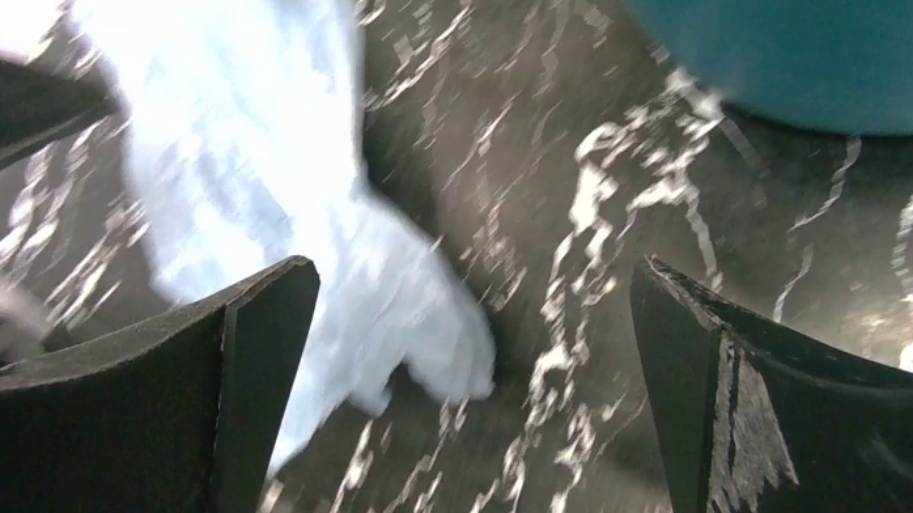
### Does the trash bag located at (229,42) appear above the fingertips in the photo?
yes

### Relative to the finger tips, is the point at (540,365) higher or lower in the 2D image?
lower

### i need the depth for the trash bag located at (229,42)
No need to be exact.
12 inches

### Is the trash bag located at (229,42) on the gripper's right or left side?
left

